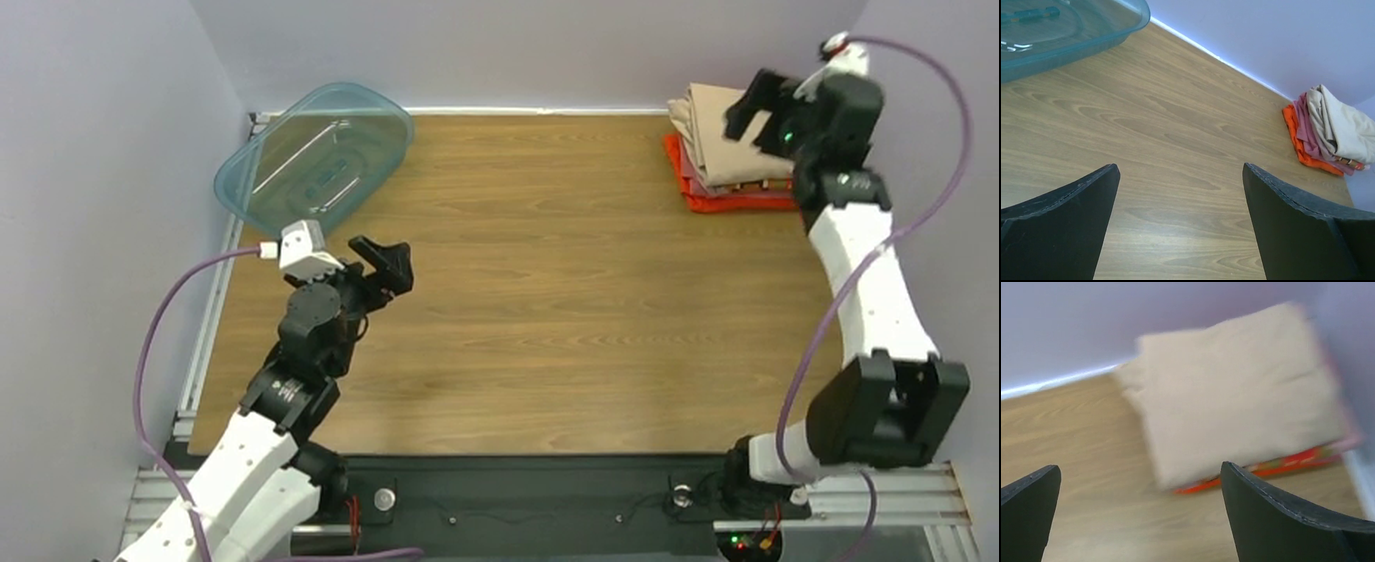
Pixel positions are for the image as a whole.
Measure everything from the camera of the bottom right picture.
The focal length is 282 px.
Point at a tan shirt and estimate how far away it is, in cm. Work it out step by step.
Pixel: (1239, 389)
Edges: (1140, 417), (1326, 363)
Apparent span = sqrt((1326 - 1140)**2 + (417 - 363)**2) = 194 px
Actual span ~ 24.5 cm
Depth = focal length * actual span / apparent span = 282 * 24.5 / 194 = 35.6 cm
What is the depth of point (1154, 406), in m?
0.372
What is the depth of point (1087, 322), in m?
0.463
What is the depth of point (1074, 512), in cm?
46.6
